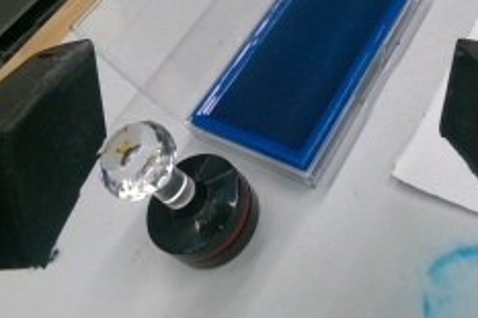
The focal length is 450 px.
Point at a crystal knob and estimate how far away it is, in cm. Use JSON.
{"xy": [140, 171], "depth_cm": 17.6}
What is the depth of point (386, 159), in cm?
21.5
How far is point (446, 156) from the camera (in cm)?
20.2
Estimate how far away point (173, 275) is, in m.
0.222
